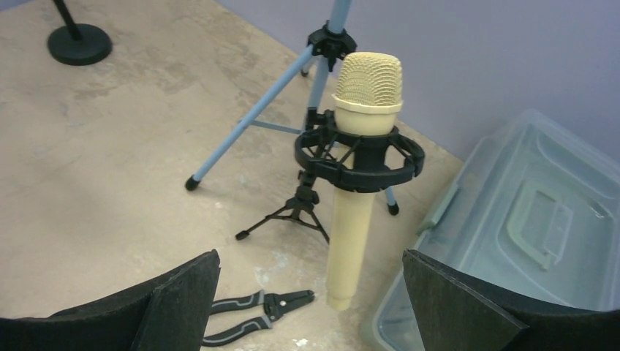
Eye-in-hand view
Q: Would the cream microphone at (x=368, y=89) take up more of the picture if it were relocated to the tripod at (x=332, y=44)'s position?
A: no
Q: If a fog effect that thickens with distance were added to this image, which of the tripod at (x=332, y=44) or the cream microphone at (x=368, y=89) would look more washed out?
A: the tripod
